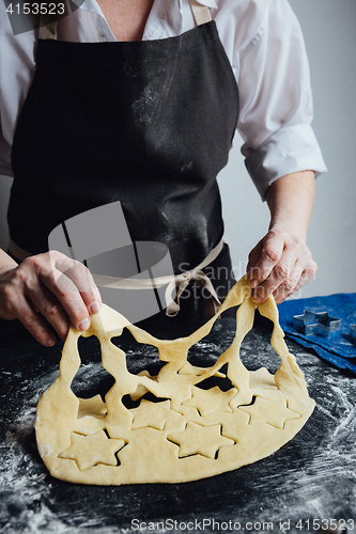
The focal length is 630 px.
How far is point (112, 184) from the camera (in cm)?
87.9
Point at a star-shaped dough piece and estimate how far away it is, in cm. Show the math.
Location: (92, 450)
Opposite edges: (59, 455), (123, 445)
Span in the image = sqrt((123 - 59)^2 + (455 - 445)^2) = 65 px
Physical span ≈ 7.5 cm
Distance from the camera = focal length * physical span / span in the image = 630 * 7.5 / 65 = 72.7 cm
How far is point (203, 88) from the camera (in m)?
0.904
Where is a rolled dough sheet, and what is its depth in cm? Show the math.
Location: (176, 407)
Opposite edges: (37, 433), (303, 381)
Span in the image = sqrt((303 - 37)^2 + (433 - 381)^2) = 271 px
Physical span ≈ 32.4 cm
Distance from the camera = focal length * physical span / span in the image = 630 * 32.4 / 271 = 75.3 cm
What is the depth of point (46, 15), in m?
0.843
